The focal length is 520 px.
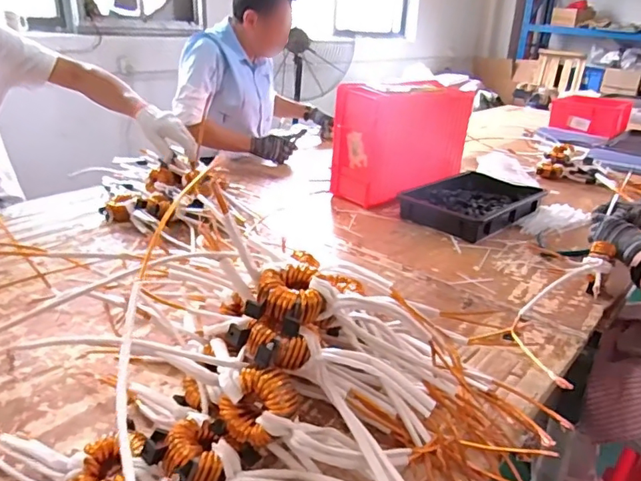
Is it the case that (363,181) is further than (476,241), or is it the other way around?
(363,181)

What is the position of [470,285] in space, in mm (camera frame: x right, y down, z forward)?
(279, 83, 943)

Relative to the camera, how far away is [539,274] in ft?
3.252

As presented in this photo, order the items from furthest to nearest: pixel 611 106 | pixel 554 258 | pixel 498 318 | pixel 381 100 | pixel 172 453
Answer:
pixel 611 106 → pixel 381 100 → pixel 554 258 → pixel 498 318 → pixel 172 453

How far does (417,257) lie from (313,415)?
0.485m

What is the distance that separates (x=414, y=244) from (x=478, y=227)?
147 mm

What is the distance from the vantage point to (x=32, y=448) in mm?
556

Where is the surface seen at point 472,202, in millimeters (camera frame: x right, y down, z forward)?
(399, -100, 1325)

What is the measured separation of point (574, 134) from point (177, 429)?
217.1 centimetres

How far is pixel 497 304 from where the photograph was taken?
34.71 inches

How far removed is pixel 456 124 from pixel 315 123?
67.4 centimetres

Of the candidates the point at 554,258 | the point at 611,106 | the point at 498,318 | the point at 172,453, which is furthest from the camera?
the point at 611,106

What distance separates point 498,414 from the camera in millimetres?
636

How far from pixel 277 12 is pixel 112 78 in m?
0.558

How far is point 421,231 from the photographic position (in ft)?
3.934

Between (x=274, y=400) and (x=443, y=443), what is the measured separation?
19.0 centimetres

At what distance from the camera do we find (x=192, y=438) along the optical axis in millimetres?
533

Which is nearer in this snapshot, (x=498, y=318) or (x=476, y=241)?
(x=498, y=318)

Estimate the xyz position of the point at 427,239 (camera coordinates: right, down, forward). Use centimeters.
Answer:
(24.2, -0.3, 115.1)

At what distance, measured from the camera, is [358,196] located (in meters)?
1.321

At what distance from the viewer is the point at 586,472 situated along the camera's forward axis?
3.745ft

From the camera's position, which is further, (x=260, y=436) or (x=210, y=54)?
(x=210, y=54)

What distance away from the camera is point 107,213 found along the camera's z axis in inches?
45.35
